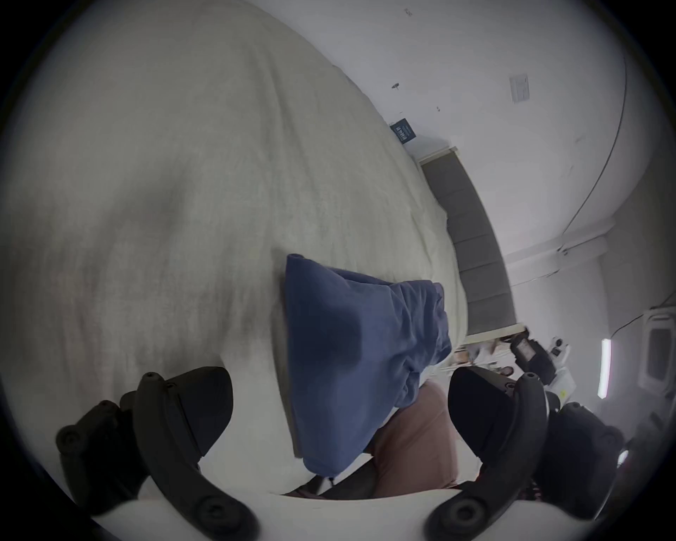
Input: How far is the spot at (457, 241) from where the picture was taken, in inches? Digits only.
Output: 38.0
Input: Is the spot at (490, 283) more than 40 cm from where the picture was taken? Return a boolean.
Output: True
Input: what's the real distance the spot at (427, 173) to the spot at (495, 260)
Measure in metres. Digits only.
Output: 0.630
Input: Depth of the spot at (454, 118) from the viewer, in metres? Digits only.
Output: 0.997
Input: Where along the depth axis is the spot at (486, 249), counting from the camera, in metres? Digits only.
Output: 0.880
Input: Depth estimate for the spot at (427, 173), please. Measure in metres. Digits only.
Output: 1.023
